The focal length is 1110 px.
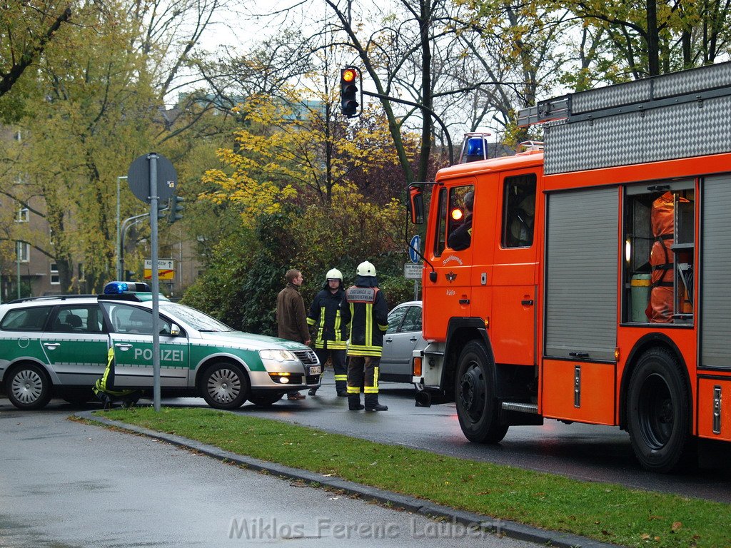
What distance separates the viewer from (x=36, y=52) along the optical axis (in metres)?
21.8

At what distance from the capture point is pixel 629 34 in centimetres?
2292

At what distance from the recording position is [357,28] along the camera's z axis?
85.0ft

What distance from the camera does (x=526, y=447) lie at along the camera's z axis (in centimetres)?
1145

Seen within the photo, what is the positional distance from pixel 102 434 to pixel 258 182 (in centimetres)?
2683

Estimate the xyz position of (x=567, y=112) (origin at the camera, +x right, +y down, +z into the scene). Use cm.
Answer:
(186, -149, 1023)

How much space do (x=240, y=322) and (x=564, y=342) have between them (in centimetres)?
2107

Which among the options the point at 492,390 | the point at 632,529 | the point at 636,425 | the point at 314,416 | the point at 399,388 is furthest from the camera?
the point at 399,388

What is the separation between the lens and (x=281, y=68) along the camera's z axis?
75.9ft

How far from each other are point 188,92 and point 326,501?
4418 cm

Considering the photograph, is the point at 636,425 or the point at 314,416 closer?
the point at 636,425

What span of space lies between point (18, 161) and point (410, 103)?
123ft

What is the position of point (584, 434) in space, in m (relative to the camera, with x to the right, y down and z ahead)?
(2.53, 1.86, 12.78)

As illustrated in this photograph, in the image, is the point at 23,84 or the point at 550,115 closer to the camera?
the point at 550,115

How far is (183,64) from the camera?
4925cm

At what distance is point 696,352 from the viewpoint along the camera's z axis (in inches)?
334

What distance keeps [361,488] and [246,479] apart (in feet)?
4.17

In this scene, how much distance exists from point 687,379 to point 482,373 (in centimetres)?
302

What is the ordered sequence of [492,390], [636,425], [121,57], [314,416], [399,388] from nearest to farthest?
[636,425]
[492,390]
[314,416]
[399,388]
[121,57]

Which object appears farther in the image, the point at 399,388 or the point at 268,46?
the point at 268,46

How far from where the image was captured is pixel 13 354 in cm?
1565

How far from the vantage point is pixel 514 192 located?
11211mm

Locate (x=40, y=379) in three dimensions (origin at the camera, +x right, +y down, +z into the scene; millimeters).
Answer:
(-4591, 1497, 15617)
